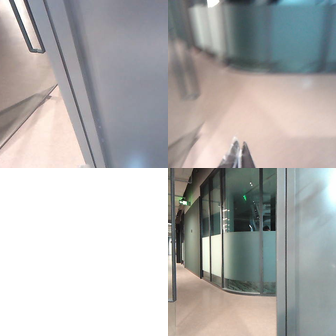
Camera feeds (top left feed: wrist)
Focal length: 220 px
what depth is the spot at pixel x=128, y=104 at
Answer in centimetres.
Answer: 31.8 cm
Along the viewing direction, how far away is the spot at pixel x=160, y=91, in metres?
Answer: 0.276 m
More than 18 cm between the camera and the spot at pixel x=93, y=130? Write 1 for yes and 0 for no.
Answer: 1
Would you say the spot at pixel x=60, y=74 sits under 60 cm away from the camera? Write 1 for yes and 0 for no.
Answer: 1
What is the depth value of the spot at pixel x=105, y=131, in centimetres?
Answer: 38.2 cm
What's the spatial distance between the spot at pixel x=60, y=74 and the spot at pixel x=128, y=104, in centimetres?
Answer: 11.3 cm
